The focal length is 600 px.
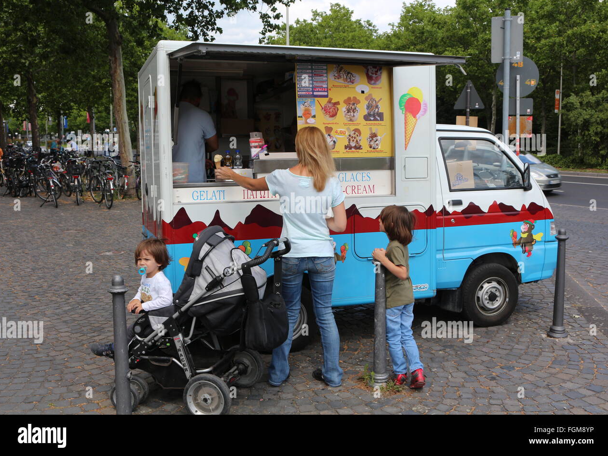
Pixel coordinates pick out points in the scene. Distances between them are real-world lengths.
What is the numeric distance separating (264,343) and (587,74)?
129ft

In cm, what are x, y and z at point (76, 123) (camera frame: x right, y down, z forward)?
(-2678, -1232, 7026)

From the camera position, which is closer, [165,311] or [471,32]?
[165,311]

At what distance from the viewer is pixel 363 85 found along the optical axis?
5.17 metres

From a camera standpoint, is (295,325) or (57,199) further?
(57,199)

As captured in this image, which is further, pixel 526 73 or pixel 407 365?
pixel 526 73

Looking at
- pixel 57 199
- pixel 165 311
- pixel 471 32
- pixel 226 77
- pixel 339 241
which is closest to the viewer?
pixel 165 311

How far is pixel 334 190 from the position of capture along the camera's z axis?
4.26 m

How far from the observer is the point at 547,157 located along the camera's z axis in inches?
1445

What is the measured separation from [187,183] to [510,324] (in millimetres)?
3510

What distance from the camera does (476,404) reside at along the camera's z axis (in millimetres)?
4168

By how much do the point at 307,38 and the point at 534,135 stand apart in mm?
25445

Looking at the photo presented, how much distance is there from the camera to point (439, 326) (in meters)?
5.91

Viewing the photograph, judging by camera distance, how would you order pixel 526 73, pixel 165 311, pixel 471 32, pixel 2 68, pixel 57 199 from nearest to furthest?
pixel 165 311 → pixel 526 73 → pixel 57 199 → pixel 2 68 → pixel 471 32

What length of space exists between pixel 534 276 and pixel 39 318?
16.9 feet

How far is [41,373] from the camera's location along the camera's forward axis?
15.8 feet

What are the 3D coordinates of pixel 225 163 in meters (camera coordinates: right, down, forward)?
(-0.75, -0.61, 5.69)

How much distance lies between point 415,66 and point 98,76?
69.2 ft

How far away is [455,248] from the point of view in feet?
18.3

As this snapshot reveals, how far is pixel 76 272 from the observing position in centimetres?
838

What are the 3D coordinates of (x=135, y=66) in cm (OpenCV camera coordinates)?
(-659, -632, 2339)

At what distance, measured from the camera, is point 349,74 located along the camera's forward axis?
202 inches

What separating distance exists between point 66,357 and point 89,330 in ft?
2.48
